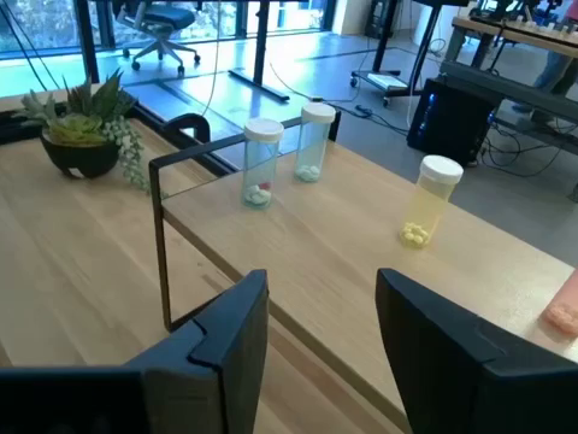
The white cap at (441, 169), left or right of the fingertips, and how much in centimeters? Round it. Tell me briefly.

Looks like 8 centimeters right.

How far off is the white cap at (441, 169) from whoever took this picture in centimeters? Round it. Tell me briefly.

The camera is 25 centimeters from the white cap at (441, 169).

